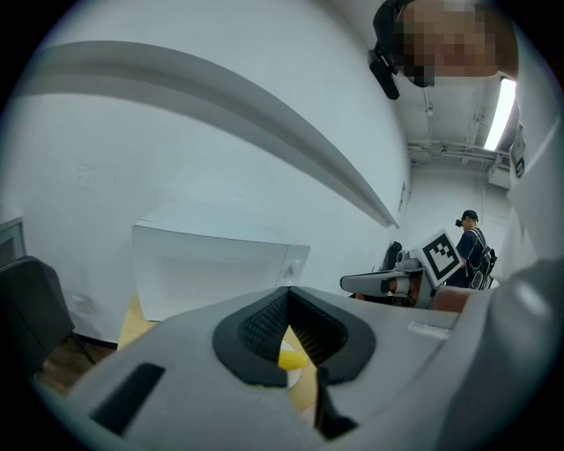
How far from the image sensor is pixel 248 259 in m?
0.309

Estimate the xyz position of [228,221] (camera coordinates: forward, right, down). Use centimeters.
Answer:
(58.3, -25.4, -1.2)

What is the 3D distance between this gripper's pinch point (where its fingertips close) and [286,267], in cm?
28.8

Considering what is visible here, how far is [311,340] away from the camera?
0.229 ft

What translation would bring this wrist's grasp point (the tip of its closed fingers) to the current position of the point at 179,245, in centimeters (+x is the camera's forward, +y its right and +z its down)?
(10.4, -20.8, -1.3)

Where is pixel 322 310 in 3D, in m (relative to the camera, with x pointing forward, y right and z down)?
(0.065, 0.021, 0.049)

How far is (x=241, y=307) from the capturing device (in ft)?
0.222

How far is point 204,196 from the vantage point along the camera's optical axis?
0.501 metres

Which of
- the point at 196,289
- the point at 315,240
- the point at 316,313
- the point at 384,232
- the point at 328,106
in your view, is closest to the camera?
the point at 316,313

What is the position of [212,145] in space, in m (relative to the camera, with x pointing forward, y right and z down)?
(0.471, -0.299, -0.329)

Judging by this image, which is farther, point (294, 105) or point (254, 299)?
point (294, 105)

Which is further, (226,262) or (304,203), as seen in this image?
(304,203)

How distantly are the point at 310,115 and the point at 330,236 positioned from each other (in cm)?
87.3

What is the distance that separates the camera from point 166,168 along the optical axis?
0.391 meters

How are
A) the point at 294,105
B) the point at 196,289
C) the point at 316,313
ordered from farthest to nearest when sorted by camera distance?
the point at 294,105, the point at 196,289, the point at 316,313

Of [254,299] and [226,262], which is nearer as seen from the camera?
[254,299]

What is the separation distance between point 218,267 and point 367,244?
1939 millimetres

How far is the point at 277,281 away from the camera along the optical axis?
380mm

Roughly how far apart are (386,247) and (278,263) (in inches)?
116.83

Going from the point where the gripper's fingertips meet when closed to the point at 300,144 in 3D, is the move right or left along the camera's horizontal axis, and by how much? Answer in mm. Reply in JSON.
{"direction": "right", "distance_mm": 91}

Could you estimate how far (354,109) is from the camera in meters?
0.706

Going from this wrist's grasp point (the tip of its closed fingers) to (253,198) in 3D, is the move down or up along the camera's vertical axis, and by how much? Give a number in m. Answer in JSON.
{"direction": "up", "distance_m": 0.178}

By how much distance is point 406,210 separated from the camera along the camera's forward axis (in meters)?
2.446

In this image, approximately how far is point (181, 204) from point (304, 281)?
38.68 inches

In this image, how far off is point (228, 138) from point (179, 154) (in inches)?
8.55

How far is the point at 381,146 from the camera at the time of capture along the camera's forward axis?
3.462ft

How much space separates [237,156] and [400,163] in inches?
97.02
